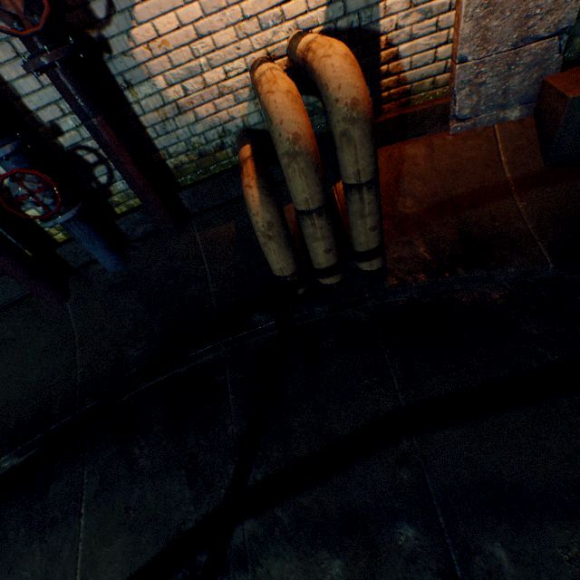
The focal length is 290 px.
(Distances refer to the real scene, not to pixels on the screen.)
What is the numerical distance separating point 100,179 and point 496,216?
3205 millimetres

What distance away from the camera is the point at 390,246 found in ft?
7.32

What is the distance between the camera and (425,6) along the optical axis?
6.61 feet

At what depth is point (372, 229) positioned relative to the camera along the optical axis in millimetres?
1890

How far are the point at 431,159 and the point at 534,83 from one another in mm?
787

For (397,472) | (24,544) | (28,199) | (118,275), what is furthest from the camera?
(118,275)

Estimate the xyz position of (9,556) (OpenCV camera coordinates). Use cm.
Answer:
(-160, 153, 166)

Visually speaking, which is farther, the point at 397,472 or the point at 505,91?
the point at 505,91

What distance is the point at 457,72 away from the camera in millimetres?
2123

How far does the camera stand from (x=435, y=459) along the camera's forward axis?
139 centimetres

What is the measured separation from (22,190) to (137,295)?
1.07m

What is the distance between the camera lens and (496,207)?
84.2 inches

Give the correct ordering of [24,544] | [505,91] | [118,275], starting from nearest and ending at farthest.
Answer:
[24,544] < [505,91] < [118,275]

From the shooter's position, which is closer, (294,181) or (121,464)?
(294,181)

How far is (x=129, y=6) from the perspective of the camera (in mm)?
1910

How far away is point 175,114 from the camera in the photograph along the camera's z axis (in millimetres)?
2361

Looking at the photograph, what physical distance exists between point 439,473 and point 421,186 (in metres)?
2.05

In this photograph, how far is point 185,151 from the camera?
2.56m

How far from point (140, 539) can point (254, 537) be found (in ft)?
2.10

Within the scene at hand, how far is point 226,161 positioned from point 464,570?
3041mm

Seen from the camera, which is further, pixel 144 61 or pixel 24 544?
pixel 144 61

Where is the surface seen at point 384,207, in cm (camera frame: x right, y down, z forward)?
(79, -69, 243)

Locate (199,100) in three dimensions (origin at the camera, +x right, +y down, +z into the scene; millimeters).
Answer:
(-724, -1524, 2328)
